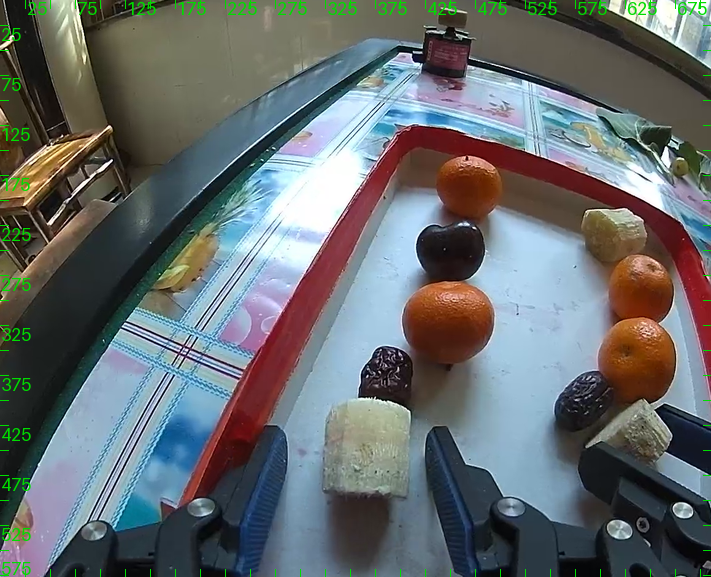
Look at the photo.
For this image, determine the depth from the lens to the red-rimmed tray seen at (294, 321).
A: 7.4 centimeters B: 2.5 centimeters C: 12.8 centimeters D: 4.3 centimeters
C
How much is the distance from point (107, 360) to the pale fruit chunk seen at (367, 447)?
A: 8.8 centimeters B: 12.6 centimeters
B
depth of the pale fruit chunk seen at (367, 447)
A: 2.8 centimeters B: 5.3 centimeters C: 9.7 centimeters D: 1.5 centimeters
C
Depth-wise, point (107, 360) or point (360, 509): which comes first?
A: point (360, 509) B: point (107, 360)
A
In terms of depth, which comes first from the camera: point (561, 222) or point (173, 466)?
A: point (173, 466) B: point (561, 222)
A
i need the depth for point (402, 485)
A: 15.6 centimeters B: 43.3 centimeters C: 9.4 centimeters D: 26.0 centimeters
C
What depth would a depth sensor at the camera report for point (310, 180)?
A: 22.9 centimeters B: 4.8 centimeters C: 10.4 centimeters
A
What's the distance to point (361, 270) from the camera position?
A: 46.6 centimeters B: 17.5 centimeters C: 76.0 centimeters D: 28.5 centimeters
B
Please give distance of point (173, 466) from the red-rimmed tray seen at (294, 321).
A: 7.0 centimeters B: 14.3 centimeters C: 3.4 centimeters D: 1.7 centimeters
A
